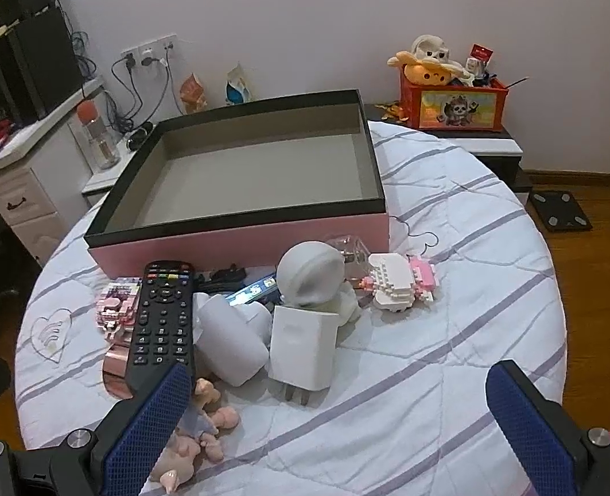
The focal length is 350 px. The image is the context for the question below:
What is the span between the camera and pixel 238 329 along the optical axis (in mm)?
218

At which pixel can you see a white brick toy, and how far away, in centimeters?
[397,280], 24.5 centimeters

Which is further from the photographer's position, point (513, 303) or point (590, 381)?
point (590, 381)

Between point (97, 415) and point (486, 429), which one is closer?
point (486, 429)

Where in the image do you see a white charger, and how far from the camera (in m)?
(300, 346), 0.214 m

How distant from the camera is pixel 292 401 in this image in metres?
0.219

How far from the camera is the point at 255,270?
30.8 cm

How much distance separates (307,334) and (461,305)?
123 millimetres

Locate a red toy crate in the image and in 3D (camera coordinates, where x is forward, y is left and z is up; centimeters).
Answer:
(449, 105), at (96.3, -43.5, 44.5)

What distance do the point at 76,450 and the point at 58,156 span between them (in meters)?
1.225

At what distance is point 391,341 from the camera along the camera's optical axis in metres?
0.239

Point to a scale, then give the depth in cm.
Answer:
[564, 208], 123.7 cm

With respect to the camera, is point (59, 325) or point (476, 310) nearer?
point (476, 310)

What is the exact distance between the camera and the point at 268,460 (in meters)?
0.192

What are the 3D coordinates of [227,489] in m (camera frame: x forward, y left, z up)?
(0.180, 0.052, -0.149)

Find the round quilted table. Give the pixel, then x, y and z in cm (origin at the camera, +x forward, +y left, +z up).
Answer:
(400, 415), at (19.9, -5.9, -10.5)

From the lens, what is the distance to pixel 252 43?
1.083 meters

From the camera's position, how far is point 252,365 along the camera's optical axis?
0.712 ft

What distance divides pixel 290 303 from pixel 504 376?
15.6 centimetres

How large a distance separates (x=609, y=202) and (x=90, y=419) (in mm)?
1992

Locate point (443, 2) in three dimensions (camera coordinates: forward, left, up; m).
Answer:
(0.915, -0.443, 0.839)

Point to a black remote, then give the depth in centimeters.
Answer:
(163, 320), 22.8 centimeters

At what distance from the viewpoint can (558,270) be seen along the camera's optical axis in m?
1.054
